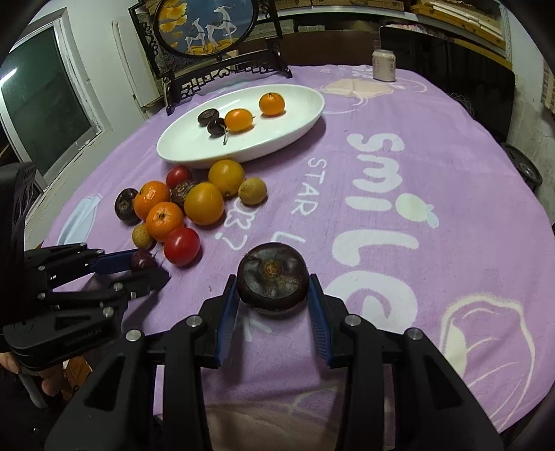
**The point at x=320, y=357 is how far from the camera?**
Estimated at 102 millimeters.

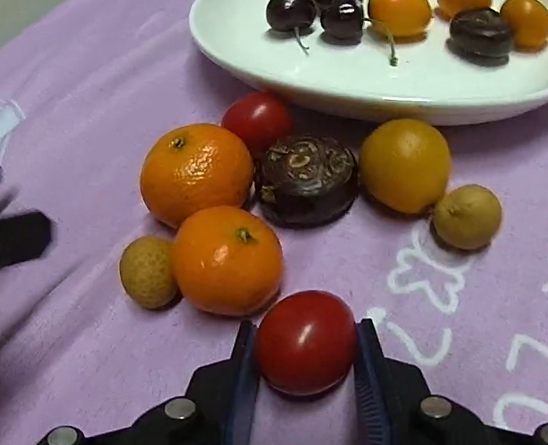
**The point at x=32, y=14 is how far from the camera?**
Estimated at 1012 millimeters.

